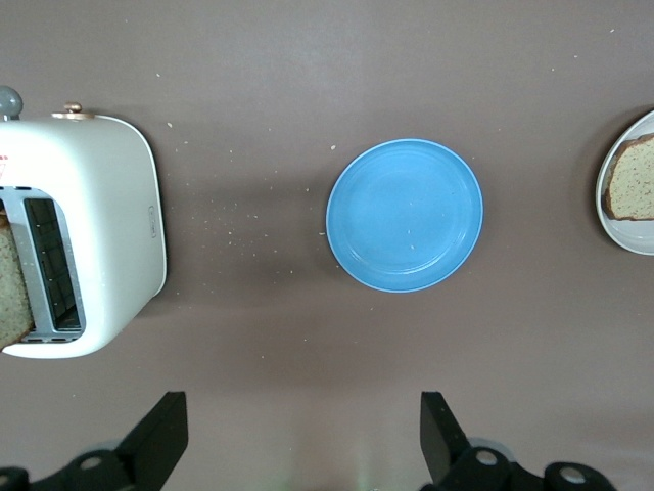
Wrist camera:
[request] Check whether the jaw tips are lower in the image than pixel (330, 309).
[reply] yes
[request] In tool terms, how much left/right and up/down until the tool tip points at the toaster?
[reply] left 20.3 cm, up 8.8 cm
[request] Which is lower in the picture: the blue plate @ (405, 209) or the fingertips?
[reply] the fingertips
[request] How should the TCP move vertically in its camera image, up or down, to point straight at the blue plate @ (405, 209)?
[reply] up
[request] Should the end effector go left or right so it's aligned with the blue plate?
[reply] right
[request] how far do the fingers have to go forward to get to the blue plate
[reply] 35.7 cm
